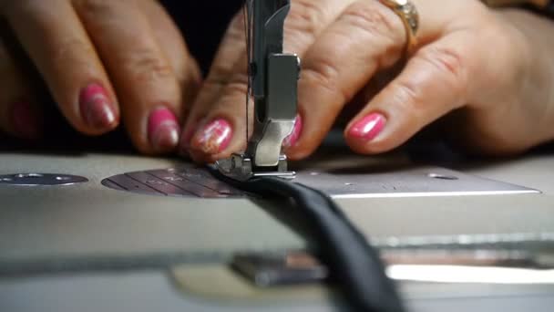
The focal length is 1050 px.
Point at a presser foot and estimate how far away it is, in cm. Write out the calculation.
Pixel: (250, 170)
Endpoints: (215, 166), (295, 172)
Span in the image = sqrt((295 - 215)^2 + (172 - 166)^2) = 80 px
True span ≈ 2.3 cm
Distance from the camera = focal length * true span / span in the image = 1050 * 2.3 / 80 = 30.2 cm
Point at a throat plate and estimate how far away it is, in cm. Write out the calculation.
Pixel: (321, 180)
Endpoints: (102, 183), (536, 191)
Span in the image = sqrt((536 - 102)^2 + (191 - 183)^2) = 434 px
True span ≈ 12.2 cm
Distance from the camera = focal length * true span / span in the image = 1050 * 12.2 / 434 = 29.5 cm
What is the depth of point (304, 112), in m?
0.35
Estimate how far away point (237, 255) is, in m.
0.23
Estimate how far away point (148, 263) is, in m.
0.23
